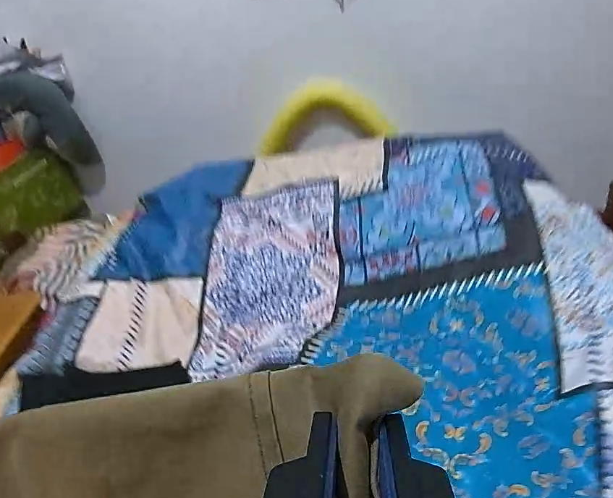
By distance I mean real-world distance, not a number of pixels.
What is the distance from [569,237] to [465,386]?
0.20 metres

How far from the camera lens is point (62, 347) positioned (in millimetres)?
514

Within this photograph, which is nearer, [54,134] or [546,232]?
[546,232]

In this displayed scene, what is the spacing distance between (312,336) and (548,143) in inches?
46.80

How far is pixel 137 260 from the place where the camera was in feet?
1.99

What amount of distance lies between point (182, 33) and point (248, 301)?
111.9 centimetres

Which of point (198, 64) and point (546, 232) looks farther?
point (198, 64)

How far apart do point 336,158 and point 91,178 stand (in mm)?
1374

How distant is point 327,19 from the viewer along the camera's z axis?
1.19 m

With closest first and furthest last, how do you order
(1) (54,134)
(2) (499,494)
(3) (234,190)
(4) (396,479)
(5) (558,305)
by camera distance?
(4) (396,479), (2) (499,494), (5) (558,305), (3) (234,190), (1) (54,134)

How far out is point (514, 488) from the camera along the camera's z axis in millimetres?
249

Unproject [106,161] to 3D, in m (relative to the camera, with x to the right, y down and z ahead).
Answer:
(-0.777, -0.361, 1.597)

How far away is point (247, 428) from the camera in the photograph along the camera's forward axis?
127mm

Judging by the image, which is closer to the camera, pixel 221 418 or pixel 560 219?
pixel 221 418

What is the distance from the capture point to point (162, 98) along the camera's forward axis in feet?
4.66

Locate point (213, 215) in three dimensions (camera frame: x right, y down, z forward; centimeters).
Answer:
(-13.0, -4.9, 62.2)

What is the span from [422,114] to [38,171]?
1.33 m

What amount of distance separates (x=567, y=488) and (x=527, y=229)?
266mm

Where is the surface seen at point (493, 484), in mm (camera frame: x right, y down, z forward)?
(125, 157, 252)

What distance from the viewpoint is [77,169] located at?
5.318 feet

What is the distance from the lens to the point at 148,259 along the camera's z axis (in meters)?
0.60

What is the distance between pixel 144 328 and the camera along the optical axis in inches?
21.54

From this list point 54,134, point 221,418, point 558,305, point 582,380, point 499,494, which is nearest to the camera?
point 221,418
